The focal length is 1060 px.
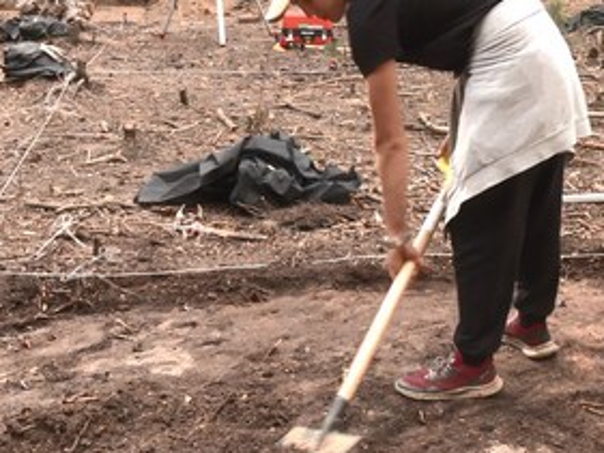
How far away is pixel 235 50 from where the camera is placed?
34.8ft

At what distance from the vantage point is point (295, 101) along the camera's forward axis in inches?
317

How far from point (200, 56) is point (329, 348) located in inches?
255

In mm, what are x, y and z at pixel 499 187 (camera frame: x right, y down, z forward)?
(664, -130, 3513)

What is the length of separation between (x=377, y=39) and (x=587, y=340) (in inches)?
68.3

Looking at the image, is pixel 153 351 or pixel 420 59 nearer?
pixel 420 59

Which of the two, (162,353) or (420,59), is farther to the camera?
(162,353)

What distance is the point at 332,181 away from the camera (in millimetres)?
5922

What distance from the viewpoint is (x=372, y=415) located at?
12.3ft

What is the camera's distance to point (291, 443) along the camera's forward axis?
11.2ft

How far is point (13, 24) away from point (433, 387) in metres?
8.70

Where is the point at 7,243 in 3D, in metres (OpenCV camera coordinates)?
(-1.43, 0.09, 5.39)

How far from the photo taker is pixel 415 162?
6.45m

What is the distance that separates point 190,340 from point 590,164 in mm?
3064

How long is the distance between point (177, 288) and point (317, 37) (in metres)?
5.55

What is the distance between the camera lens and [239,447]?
3517 mm

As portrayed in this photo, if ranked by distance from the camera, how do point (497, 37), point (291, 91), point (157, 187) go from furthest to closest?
point (291, 91), point (157, 187), point (497, 37)

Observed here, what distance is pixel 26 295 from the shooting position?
4.89 m

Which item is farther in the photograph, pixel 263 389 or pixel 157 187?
pixel 157 187

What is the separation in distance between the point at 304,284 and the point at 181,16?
31.0 feet

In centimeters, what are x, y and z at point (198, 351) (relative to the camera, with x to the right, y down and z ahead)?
(-41, 51, 433)

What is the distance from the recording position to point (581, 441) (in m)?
3.56

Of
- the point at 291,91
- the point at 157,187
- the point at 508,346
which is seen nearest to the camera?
the point at 508,346
